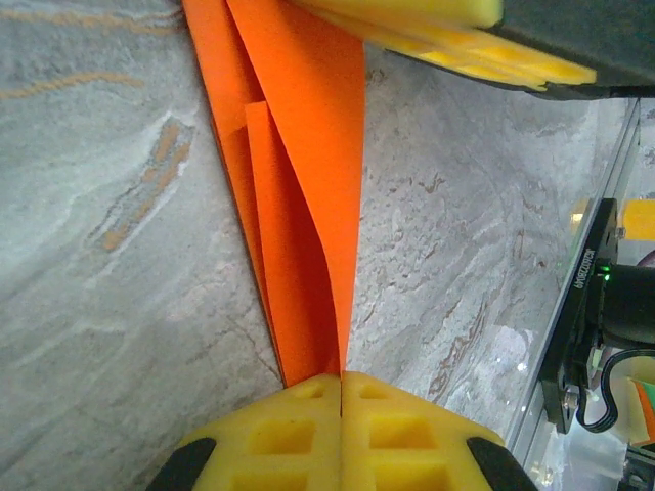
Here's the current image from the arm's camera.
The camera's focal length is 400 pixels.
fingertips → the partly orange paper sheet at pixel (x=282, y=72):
7.1cm.
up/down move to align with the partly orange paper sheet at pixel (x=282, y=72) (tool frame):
Up by 6.9cm.
